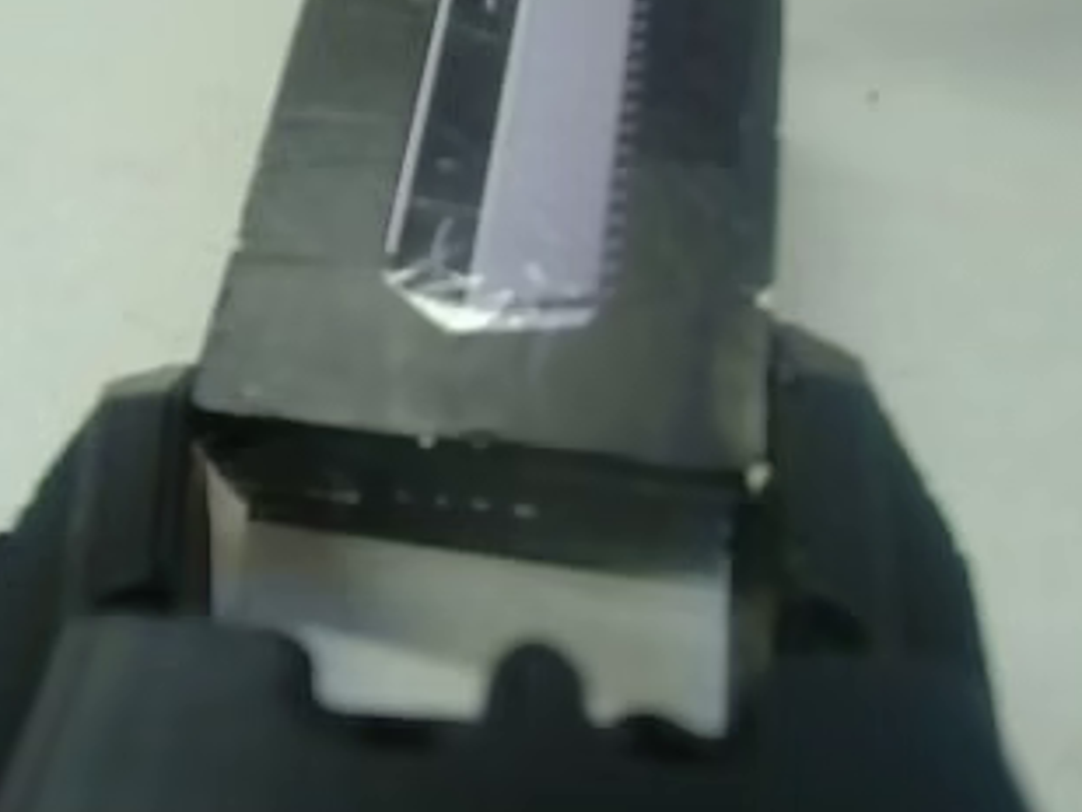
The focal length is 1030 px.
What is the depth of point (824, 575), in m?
0.08
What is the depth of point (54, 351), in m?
0.16
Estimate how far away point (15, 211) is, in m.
0.17
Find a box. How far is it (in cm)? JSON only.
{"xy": [488, 341], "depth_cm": 10.3}
